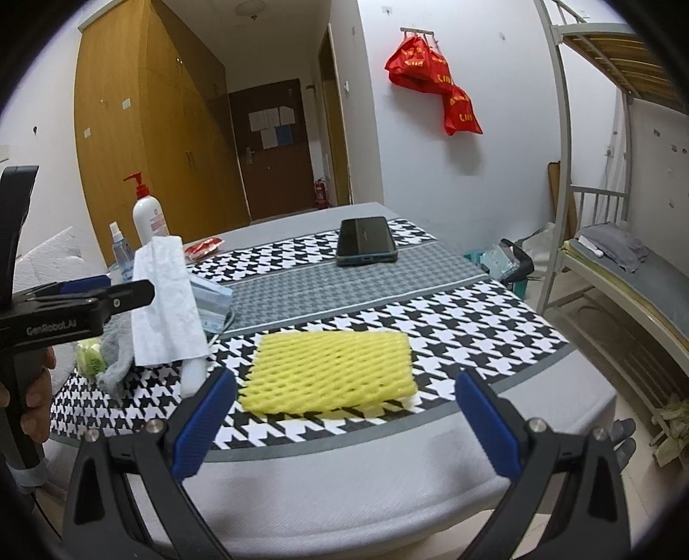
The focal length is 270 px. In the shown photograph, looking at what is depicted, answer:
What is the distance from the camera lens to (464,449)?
11.7 centimetres

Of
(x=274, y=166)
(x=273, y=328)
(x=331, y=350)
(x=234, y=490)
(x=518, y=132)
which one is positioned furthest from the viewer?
(x=274, y=166)

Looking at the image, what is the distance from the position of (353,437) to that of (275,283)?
0.712 ft

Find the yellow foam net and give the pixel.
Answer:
[331,370]

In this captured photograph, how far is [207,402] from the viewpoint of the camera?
0.082m

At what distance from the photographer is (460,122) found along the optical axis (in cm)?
108.8

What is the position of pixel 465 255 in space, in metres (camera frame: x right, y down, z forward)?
(0.797, -0.251, 1.601)

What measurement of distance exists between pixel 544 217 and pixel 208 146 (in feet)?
10.256

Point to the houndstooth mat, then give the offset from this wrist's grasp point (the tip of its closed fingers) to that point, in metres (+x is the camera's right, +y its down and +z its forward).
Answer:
[430, 318], offset (0.073, -0.014, 0.091)

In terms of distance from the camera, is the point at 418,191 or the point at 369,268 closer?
the point at 369,268

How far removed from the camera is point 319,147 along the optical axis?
11.243 feet

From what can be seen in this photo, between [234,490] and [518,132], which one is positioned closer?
[234,490]

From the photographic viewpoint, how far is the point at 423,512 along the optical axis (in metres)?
0.091

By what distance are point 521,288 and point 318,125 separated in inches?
131.11

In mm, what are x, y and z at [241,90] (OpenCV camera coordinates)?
(-1487, -2921, 2743)

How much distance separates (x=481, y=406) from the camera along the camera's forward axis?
81mm

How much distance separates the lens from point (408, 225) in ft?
1.425

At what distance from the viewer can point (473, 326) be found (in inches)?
7.99

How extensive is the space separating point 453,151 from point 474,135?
0.197m
